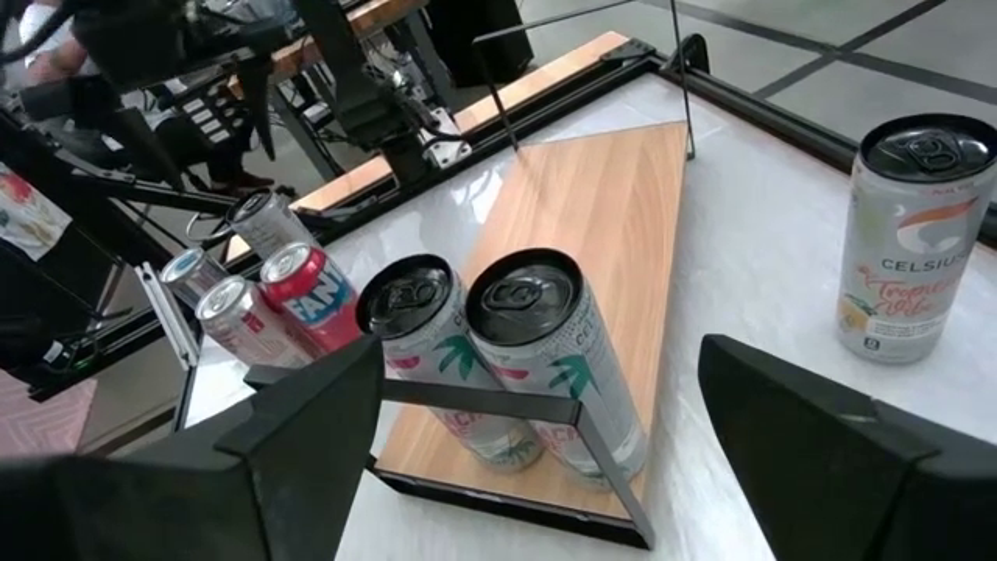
Q: If the image were displayed upside down on a monitor, which of the red Fanta can at <306, 285> or the slim can at <926, 170> would a viewer see further up the screen?
A: the red Fanta can
Q: If the robot clears objects from left to right in the image, which does it pick first, the red Fanta can at <306, 285> or the dark lid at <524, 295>?
A: the red Fanta can
Q: Which of the red Fanta can at <306, 285> or the dark lid does not have the other one to its right, from the camera's view?
A: the dark lid
Q: Does the red Fanta can at <306, 285> miss out on being the more distant of it and the dark lid from the lens?
A: no
Q: In a camera frame with z pointing forward, is the z-offset from the silver can at <538, 328> to the red Fanta can at <306, 285> positive or negative?
A: positive
Q: After a quarter turn to the left, which edge would the slim can at <926, 170> be closer to, the bottom or top?
A: top
